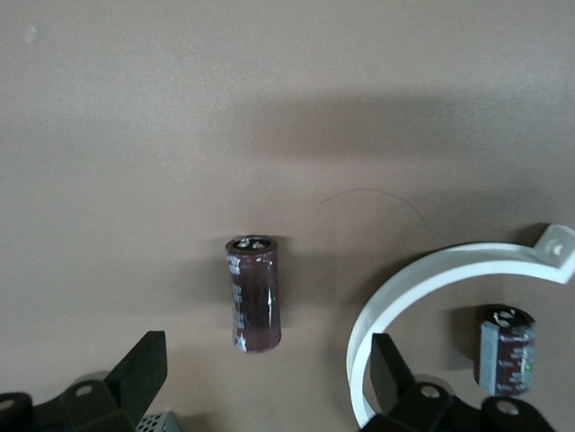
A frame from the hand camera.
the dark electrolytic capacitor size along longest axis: 6.7 cm
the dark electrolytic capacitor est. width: 2.5 cm
